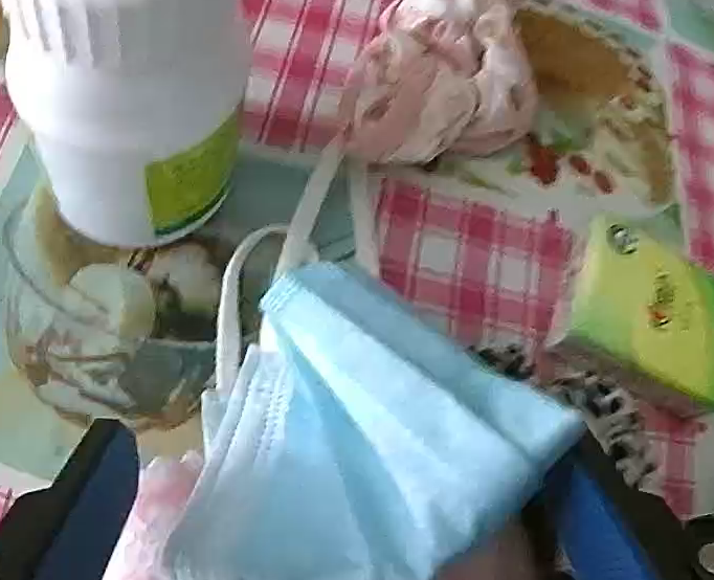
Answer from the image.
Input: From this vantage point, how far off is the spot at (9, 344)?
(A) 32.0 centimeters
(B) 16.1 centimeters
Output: B
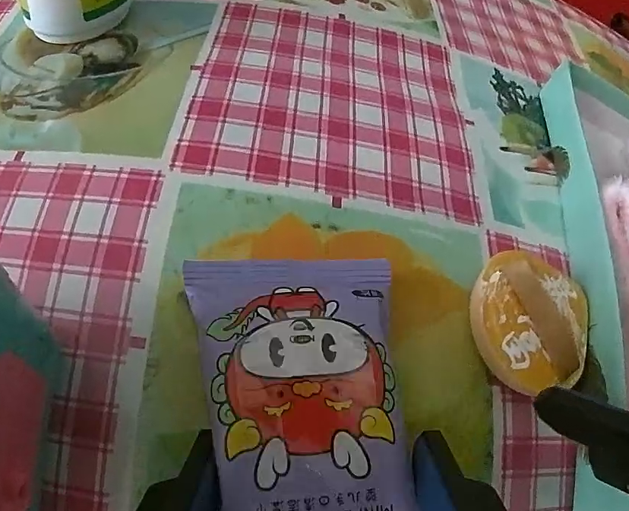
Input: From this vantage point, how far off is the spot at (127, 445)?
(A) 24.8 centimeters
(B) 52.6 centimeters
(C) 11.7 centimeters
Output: C
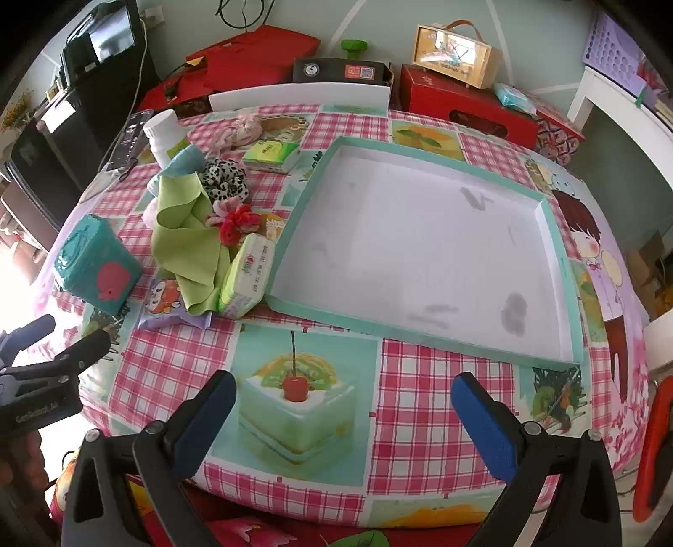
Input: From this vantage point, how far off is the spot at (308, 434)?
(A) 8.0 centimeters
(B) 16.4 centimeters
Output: B
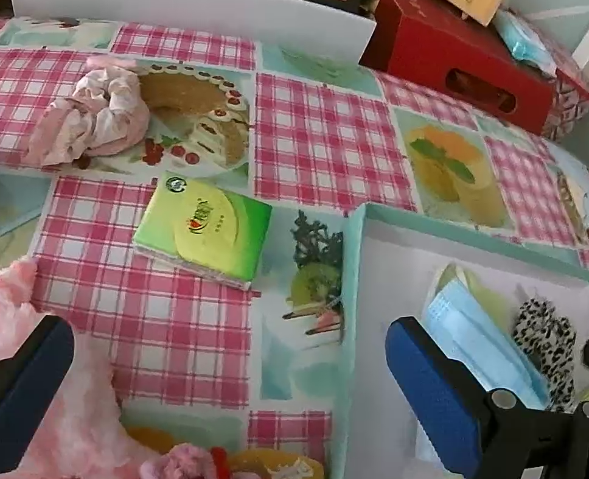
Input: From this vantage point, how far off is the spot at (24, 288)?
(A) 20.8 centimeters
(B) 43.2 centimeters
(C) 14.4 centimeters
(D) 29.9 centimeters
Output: C
